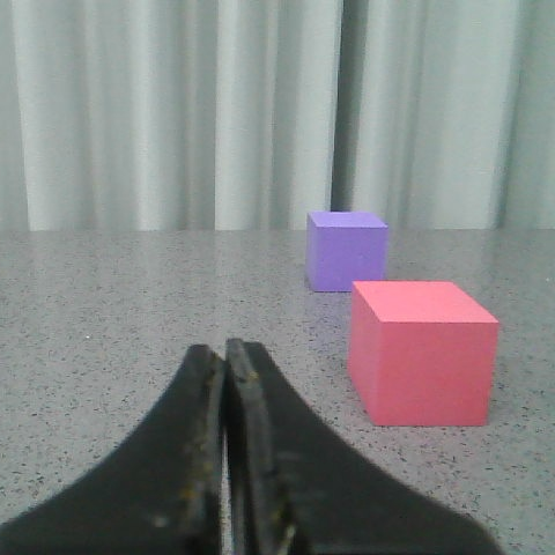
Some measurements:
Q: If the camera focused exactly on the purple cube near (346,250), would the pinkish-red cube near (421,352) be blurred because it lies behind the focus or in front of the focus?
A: In front of the focus
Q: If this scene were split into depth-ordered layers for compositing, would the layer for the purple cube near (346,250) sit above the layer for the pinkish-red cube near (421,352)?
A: No
